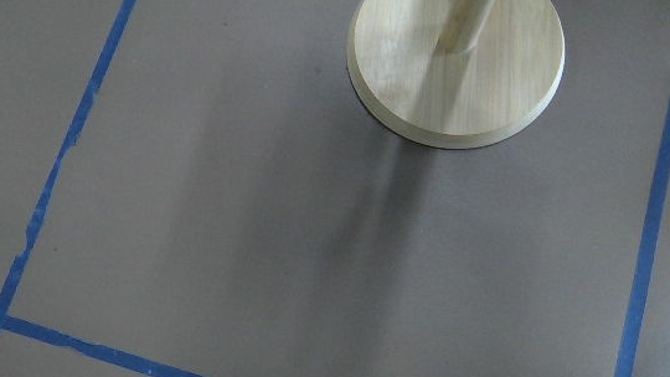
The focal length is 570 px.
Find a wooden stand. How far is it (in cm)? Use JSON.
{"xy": [455, 60], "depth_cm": 39.7}
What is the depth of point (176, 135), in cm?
40.9
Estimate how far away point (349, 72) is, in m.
0.41
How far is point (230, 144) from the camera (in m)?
0.41
